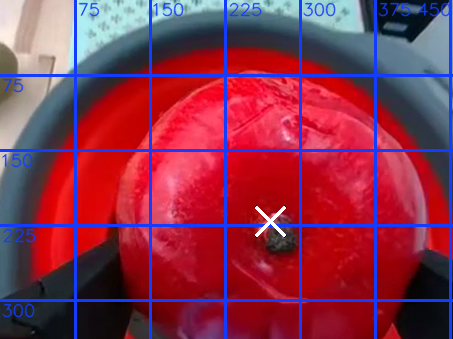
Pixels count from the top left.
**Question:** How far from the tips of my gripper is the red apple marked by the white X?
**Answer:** ~0.034 m

